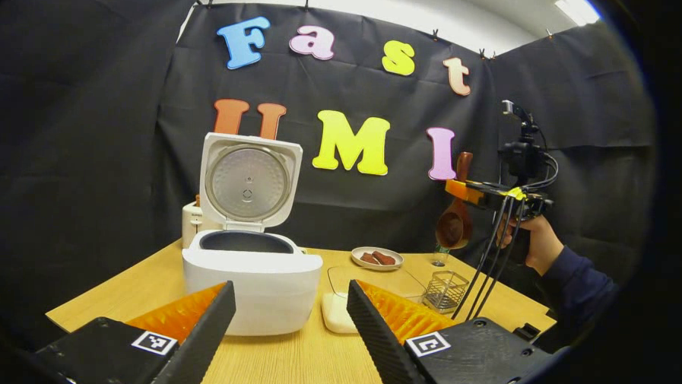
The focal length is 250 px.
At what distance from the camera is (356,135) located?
3.474 feet

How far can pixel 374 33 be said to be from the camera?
3.342 ft

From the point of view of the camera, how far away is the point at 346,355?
0.320 metres

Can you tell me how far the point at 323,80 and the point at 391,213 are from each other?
76.0cm

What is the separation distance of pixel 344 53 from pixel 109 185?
1225 mm

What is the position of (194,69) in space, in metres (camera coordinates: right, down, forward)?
(-0.645, -0.633, 0.813)

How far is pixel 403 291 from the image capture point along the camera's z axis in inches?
24.57

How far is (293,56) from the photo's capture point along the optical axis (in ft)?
3.116

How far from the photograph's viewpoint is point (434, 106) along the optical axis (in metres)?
1.119

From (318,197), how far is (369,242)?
1.113 ft

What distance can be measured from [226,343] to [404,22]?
1.706 meters

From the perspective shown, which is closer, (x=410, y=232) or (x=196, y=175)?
(x=196, y=175)

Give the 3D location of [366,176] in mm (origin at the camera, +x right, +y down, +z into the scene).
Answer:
(116, -76, 1075)

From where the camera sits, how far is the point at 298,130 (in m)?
0.997

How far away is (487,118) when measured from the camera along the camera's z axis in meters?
1.173

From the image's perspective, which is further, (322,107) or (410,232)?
(410,232)

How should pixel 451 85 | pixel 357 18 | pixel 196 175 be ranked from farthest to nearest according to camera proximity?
pixel 451 85, pixel 357 18, pixel 196 175

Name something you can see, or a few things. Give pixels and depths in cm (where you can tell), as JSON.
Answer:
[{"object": "tabletop", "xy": [287, 366]}, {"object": "white rice cooker", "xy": [252, 274], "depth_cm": 28.8}]
